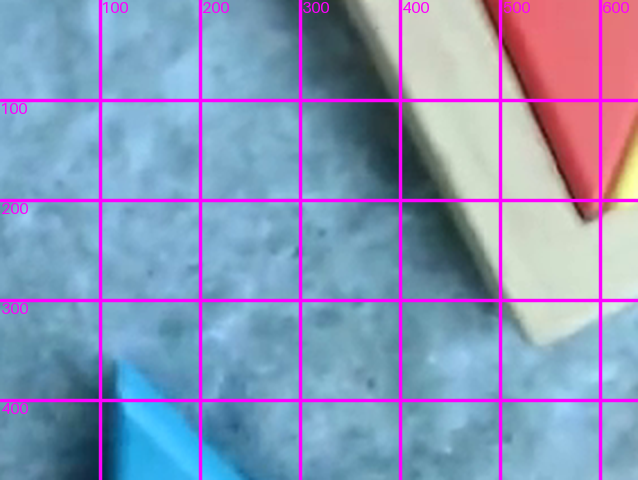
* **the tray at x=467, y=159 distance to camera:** 0.096 m
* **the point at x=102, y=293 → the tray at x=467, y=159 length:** 0.039 m
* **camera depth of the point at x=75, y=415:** 0.107 m
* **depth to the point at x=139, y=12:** 0.096 m
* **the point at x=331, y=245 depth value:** 0.106 m
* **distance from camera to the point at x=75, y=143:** 0.099 m
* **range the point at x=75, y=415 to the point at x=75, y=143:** 0.030 m
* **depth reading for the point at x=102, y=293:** 0.104 m
